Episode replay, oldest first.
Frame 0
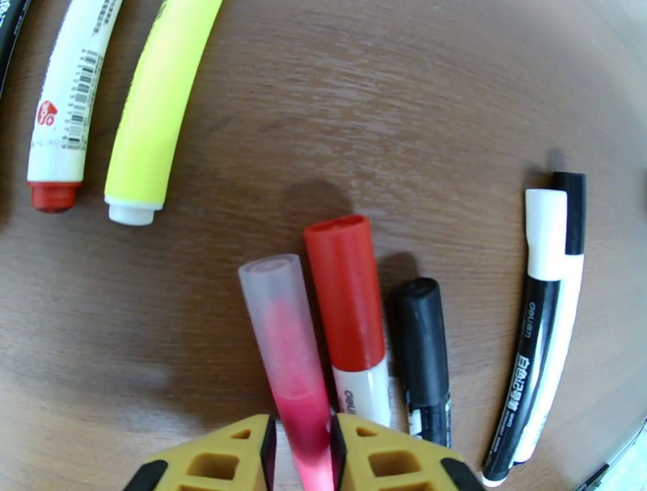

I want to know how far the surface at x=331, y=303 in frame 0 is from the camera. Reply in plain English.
Looking through the camera, the surface at x=331, y=303 in frame 0 is about 3.2 in away.

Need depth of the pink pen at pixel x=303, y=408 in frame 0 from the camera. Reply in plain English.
Measured from the camera, the pink pen at pixel x=303, y=408 in frame 0 is 3.3 in away.

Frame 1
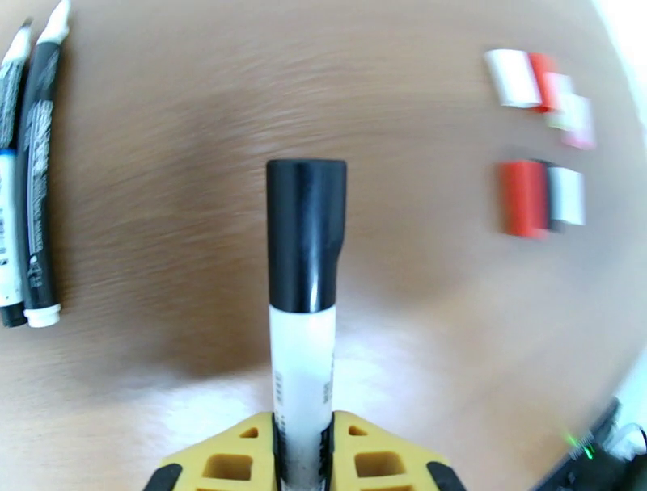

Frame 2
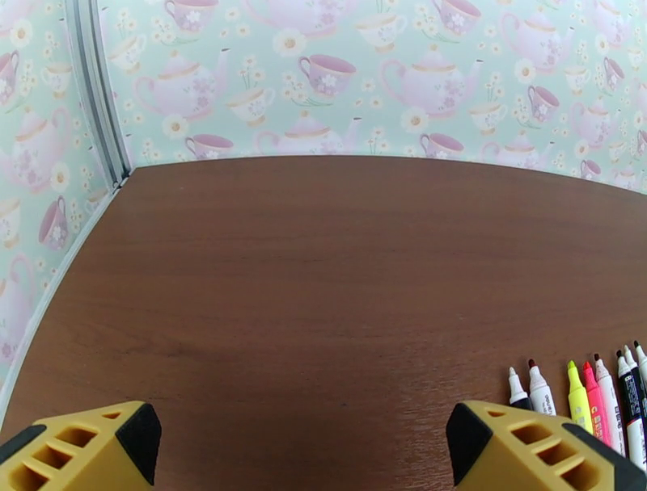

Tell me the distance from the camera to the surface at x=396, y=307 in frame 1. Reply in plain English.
The range from the camera to the surface at x=396, y=307 in frame 1 is 5.4 in.

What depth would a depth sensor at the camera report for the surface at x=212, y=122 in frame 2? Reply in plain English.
The estimated depth of the surface at x=212, y=122 in frame 2 from the camera is 16.0 in.

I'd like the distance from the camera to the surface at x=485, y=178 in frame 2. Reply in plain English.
The picture puts the surface at x=485, y=178 in frame 2 at a depth of 14.7 in.

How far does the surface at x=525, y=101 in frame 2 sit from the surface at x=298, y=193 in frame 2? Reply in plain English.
A string stretched from the surface at x=298, y=193 in frame 2 to the surface at x=525, y=101 in frame 2 would measure 14.0 in.

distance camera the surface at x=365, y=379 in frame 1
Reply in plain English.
The distance between the lens and the surface at x=365, y=379 in frame 1 is 5.3 in.

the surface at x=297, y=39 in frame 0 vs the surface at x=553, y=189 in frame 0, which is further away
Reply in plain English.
Comparing the surface at x=297, y=39 in frame 0 with the surface at x=553, y=189 in frame 0, the object at greater depth is the surface at x=553, y=189 in frame 0.

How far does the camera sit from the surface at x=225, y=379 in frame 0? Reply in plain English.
The distance from the camera to the surface at x=225, y=379 in frame 0 is 3.6 in.

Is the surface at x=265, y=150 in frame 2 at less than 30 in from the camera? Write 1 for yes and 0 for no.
1

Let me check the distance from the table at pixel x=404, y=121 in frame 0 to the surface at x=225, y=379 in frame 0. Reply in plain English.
Measured point to point, the table at pixel x=404, y=121 in frame 0 and the surface at x=225, y=379 in frame 0 are 3.5 in apart.

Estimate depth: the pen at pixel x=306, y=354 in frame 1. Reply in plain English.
The pen at pixel x=306, y=354 in frame 1 is at a depth of 2.7 in.

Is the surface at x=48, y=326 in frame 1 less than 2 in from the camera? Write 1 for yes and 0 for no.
0

